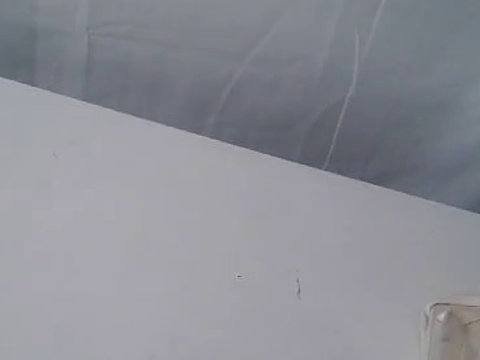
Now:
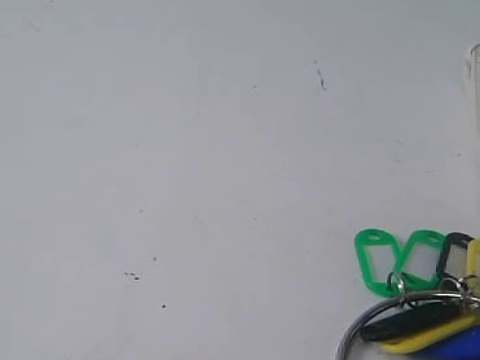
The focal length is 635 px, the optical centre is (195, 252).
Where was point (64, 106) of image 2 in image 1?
[63, 241]
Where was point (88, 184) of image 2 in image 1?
[66, 323]
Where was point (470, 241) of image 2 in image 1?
out of view
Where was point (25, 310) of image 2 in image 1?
out of view
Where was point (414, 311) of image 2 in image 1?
out of view
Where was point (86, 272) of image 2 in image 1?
out of view
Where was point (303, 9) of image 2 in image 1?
[295, 220]
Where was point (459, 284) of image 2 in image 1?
out of view
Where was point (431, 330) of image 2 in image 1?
out of view
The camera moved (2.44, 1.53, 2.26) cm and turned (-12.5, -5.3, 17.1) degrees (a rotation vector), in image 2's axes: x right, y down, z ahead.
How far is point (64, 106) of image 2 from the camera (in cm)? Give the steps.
Same point in image 1: (63, 241)
Lens distortion: small
Corrected for the turn = (63, 241) rotated by (12.5, 5.3, -17.1) degrees = (102, 134)
Disparity in x = 102 - 64 = 38 px
Pixels from centre = 102 - 195 = -93 px
Depth = (focal length * move right - pixels from centre * move ahead) / disparity = (635 * 2.44 - (-93) * 2.26) / 38 = (1549.4 - (-210.18)) / 38 = 1759.58 / 38 = 46.3 cm
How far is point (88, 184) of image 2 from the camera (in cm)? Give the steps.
Same point in image 1: (66, 323)
Lens distortion: small
Corrected for the turn = (66, 323) rotated by (12.5, 5.3, -17.1) degrees = (132, 211)
Disparity in x = 132 - 88 = 44 px
Pixels from centre = 132 - 195 = -63 px
Depth = (focal length * move right - pixels from centre * move ahead) / disparity = (635 * 2.44 - (-63) * 2.26) / 44 = (1549.4 - (-142.38)) / 44 = 1691.78 / 44 = 38.4 cm
